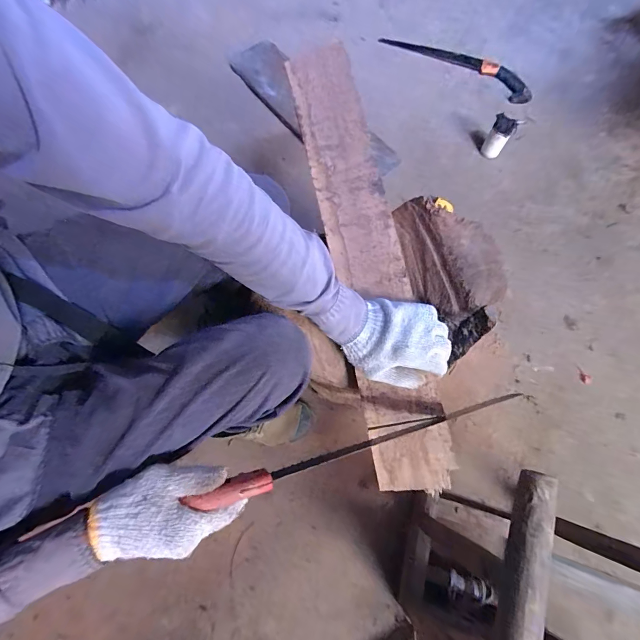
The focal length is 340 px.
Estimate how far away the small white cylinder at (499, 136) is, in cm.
97.6
